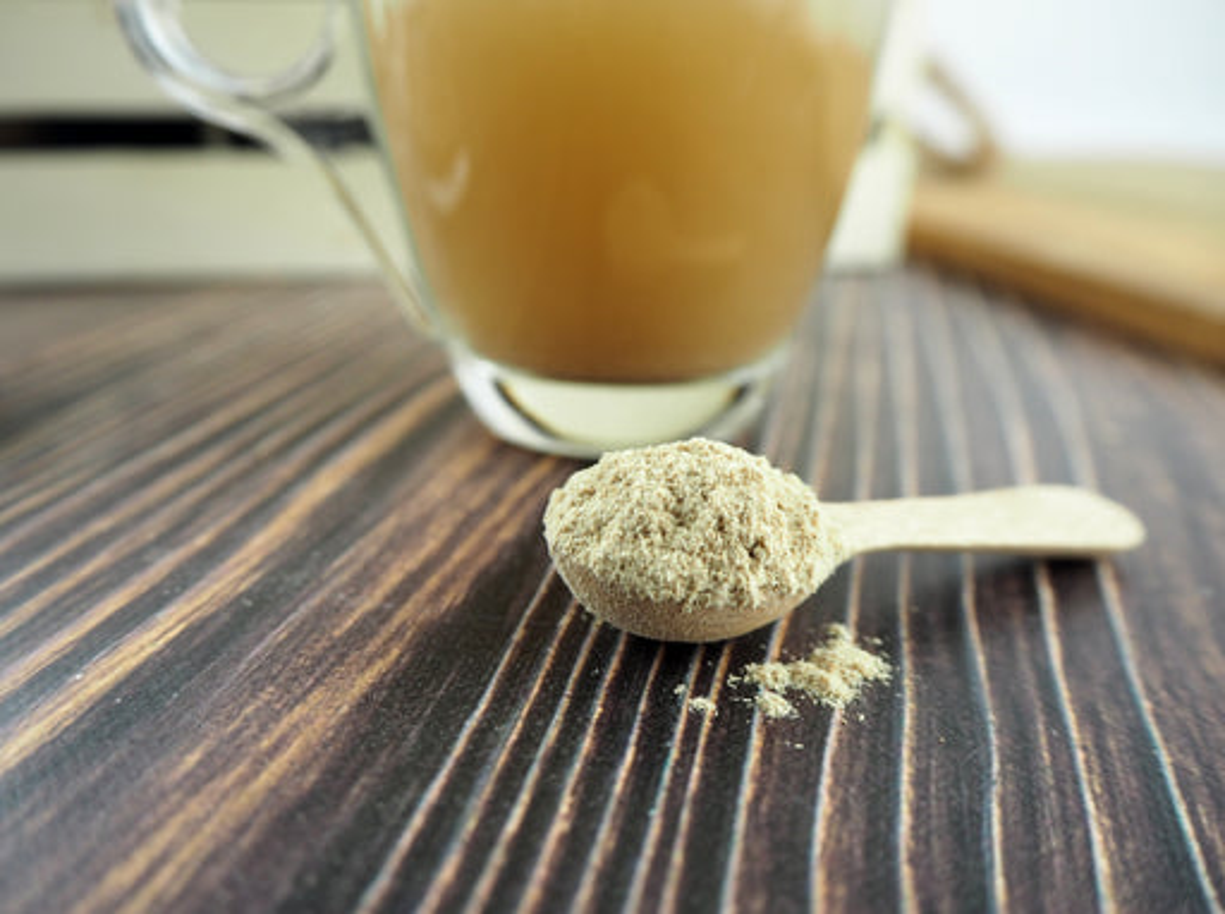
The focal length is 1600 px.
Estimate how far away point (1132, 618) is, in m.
0.213
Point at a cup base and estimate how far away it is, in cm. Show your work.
Location: (608, 405)
Edges: (470, 405), (762, 405)
Span in pixels = 762 − 470 = 292 px
True span ≈ 4.7 cm
Depth = focal length × true span / span in pixels = 1600 × 4.7 / 292 = 25.8 cm
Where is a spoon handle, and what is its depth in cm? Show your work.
Location: (991, 522)
Edges: (833, 522), (1142, 525)
Span in pixels = √((1142 − 833)² + (525 − 522)²) = 309 px
True span ≈ 4.3 cm
Depth = focal length × true span / span in pixels = 1600 × 4.3 / 309 = 22.3 cm
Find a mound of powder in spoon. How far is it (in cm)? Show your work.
Location: (692, 527)
Edges: (546, 510), (838, 544)
Span in pixels = √((838 − 546)² + (544 − 510)²) = 294 px
True span ≈ 3.6 cm
Depth = focal length × true span / span in pixels = 1600 × 3.6 / 294 = 19.6 cm
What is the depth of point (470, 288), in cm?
24.8
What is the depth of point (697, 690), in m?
0.190
